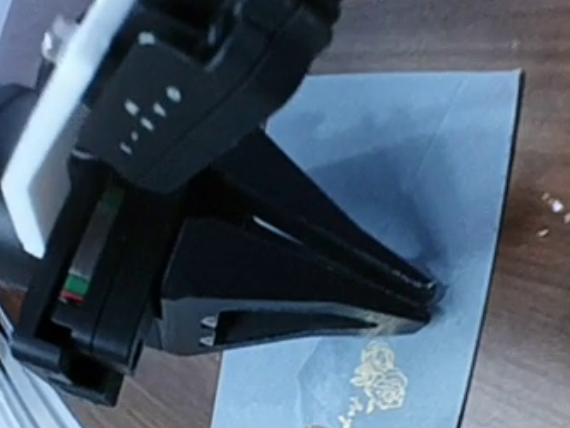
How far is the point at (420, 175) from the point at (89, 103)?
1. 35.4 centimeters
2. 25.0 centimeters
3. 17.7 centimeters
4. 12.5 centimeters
4
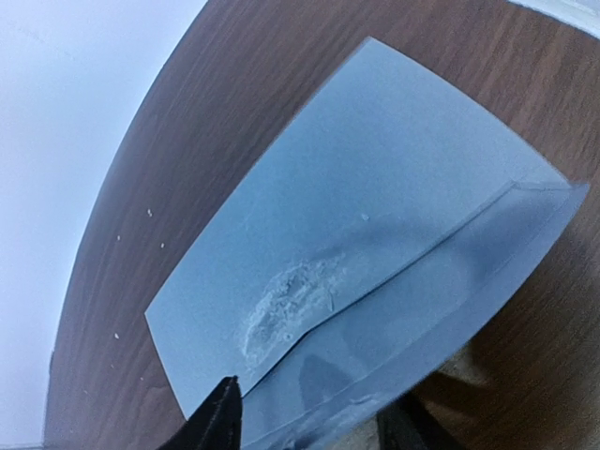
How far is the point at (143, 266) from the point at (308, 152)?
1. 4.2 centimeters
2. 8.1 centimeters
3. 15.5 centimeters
3
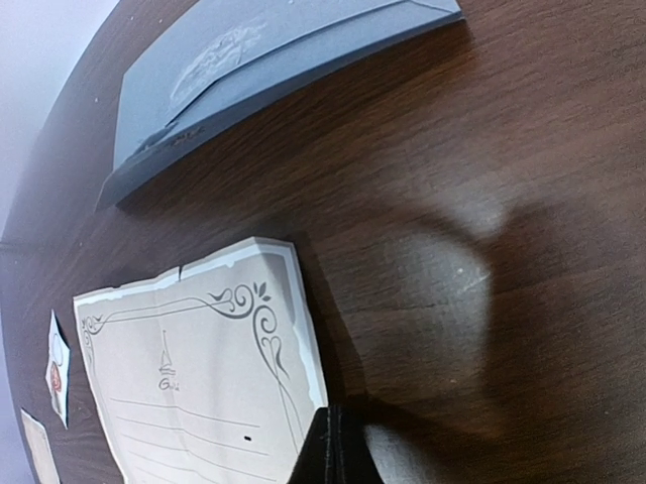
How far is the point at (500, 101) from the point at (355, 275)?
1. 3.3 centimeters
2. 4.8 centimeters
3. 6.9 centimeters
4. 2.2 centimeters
3
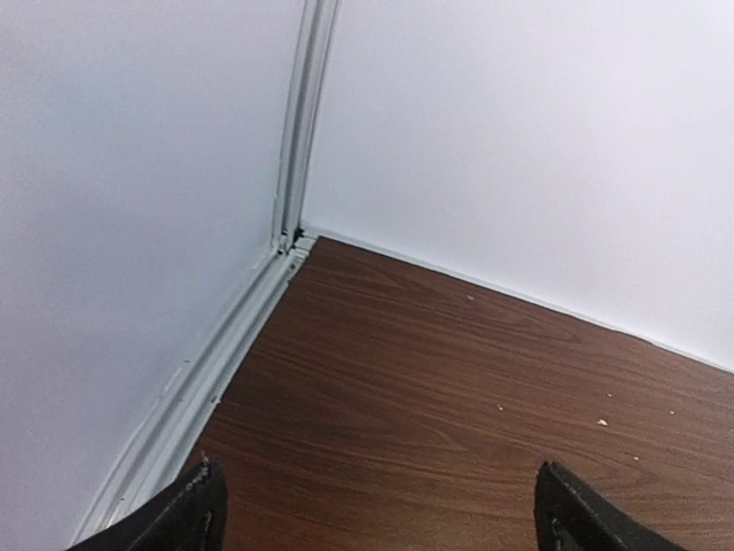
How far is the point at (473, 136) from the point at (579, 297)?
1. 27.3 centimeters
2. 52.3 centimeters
1
